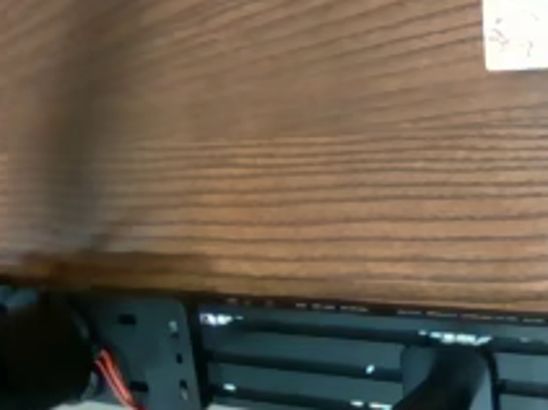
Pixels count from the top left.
I need to know if the surface at (63,136) is closer than 20 centimeters to the camera. Reply YES or NO.
Answer:
NO
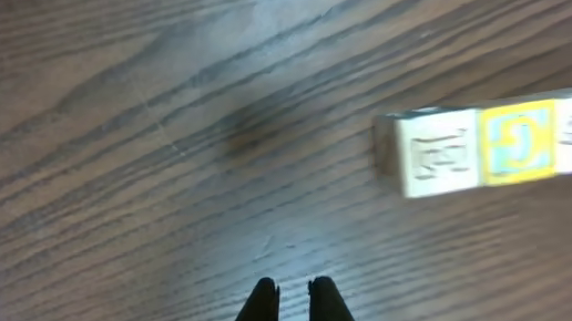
I need to know if the surface at (293,193) is closer than 30 centimeters to the camera. Reply YES or NO.
Answer:
YES
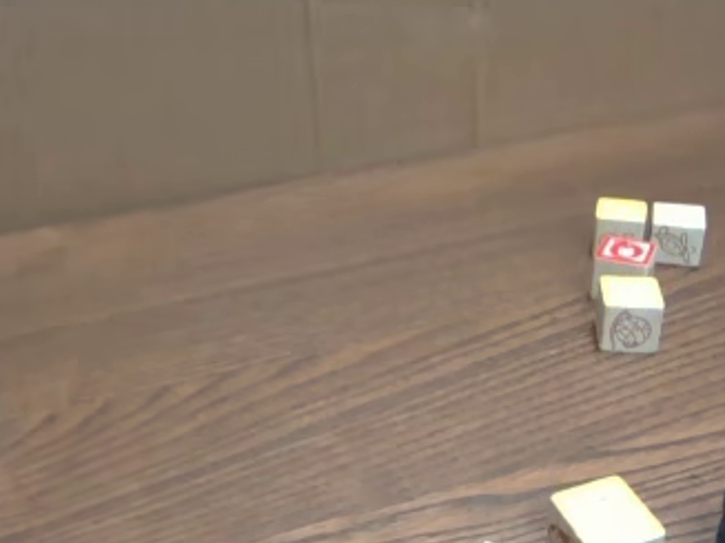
I need to know if the surface at (668,23) is closer than 200 centimeters to the camera. Reply YES or NO.
Answer:
YES
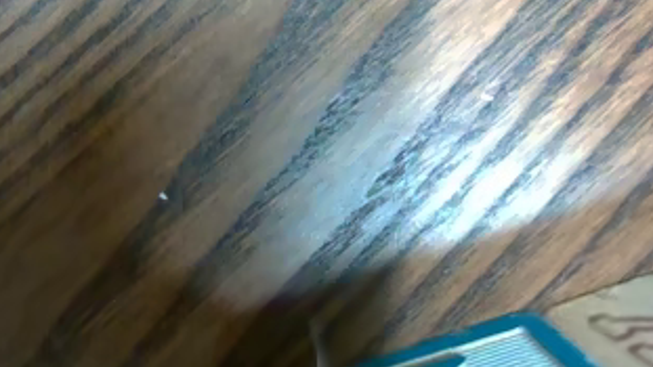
I need to know if the surface at (412,19) is closer than 20 centimeters to the camera. Reply YES or NO.
Answer:
YES
